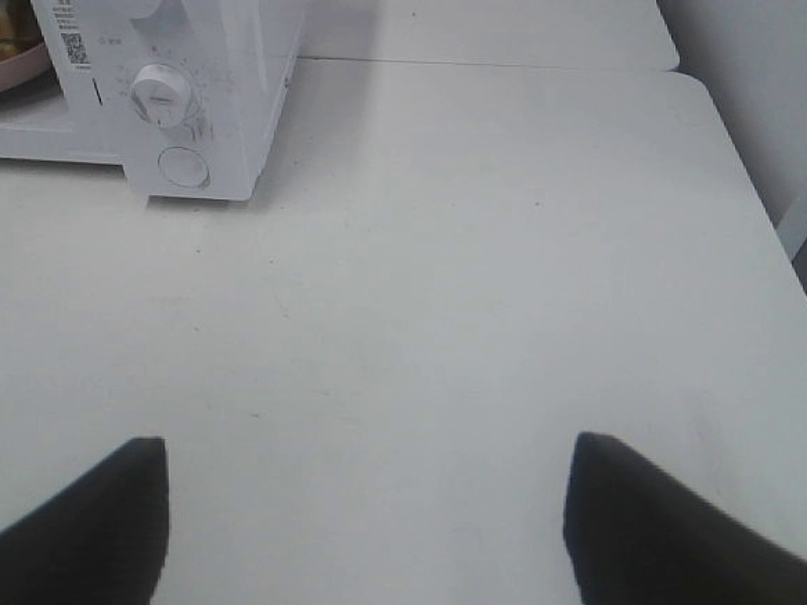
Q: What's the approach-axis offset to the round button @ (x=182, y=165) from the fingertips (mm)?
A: 411
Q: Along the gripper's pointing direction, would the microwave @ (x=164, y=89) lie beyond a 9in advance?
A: Yes
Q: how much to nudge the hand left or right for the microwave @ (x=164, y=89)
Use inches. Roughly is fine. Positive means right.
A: -5
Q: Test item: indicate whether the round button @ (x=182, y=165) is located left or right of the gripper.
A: left
